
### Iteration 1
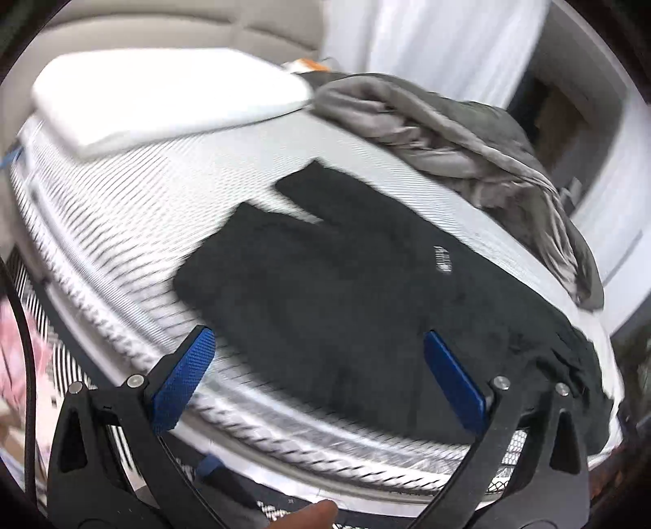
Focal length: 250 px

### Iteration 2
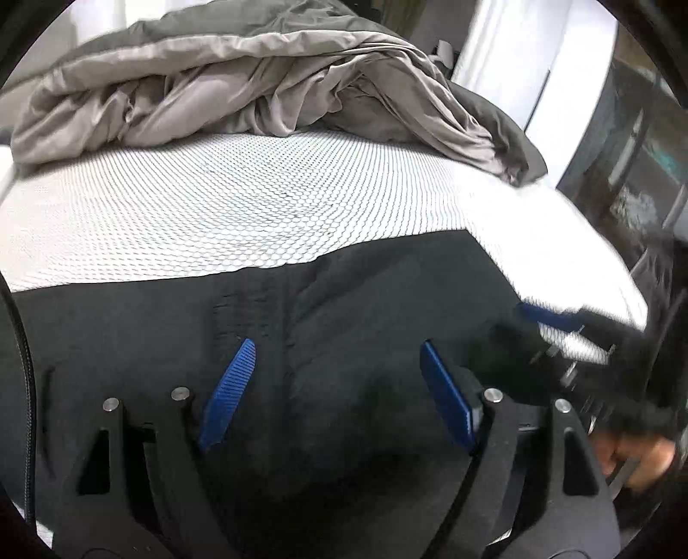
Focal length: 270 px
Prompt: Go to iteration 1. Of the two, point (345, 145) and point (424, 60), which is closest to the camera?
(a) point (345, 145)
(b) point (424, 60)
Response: (a)

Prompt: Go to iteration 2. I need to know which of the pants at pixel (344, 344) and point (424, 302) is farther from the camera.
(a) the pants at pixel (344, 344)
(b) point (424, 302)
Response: (b)


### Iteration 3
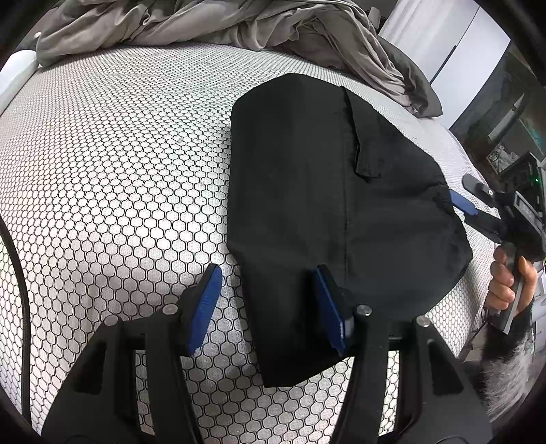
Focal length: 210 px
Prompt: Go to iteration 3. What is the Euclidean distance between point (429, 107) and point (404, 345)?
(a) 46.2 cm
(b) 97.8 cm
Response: (b)

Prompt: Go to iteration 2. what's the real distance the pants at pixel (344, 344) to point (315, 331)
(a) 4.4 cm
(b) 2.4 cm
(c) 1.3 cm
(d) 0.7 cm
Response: (b)

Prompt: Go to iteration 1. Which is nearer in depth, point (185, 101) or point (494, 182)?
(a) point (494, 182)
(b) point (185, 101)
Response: (b)

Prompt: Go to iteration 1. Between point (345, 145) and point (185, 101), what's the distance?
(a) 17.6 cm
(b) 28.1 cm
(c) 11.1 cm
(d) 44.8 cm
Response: (d)

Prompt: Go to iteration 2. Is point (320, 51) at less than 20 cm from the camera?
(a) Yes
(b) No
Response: (b)

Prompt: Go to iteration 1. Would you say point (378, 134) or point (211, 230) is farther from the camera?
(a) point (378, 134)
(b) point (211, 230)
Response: (a)

